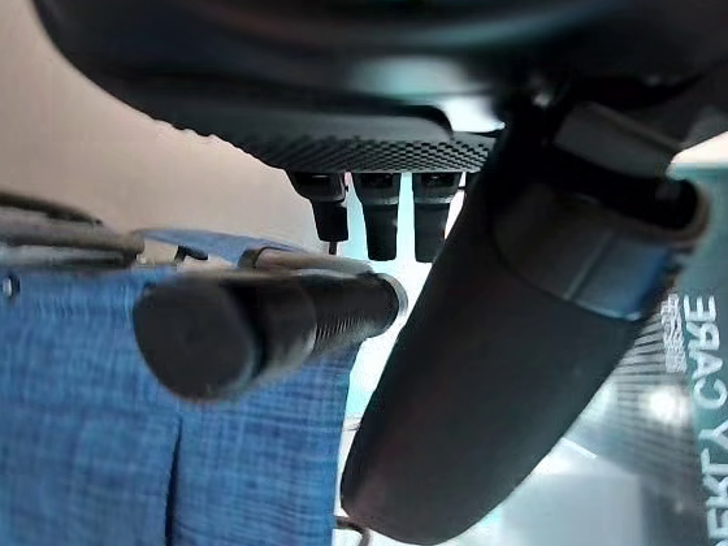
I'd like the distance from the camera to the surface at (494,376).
About 6.1 cm.
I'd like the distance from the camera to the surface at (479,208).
About 5.9 cm.
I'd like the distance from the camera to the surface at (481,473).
About 6.9 cm.
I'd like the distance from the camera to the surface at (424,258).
About 16.0 cm.
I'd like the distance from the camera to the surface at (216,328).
About 5.7 cm.
